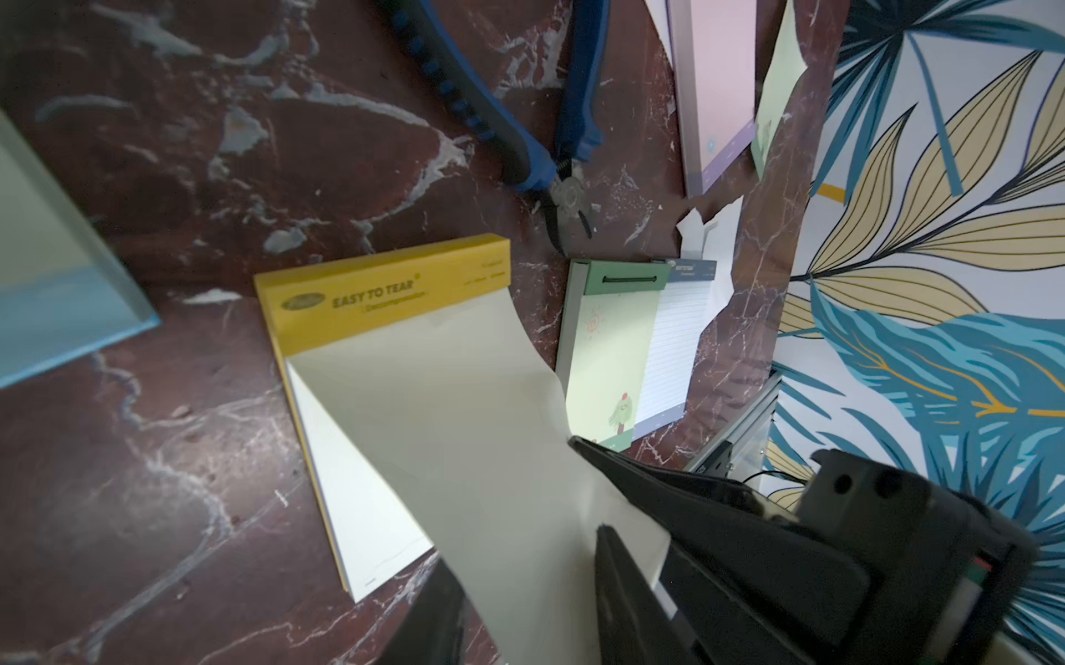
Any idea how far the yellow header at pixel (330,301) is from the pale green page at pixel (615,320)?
Roughly 7.0 inches.
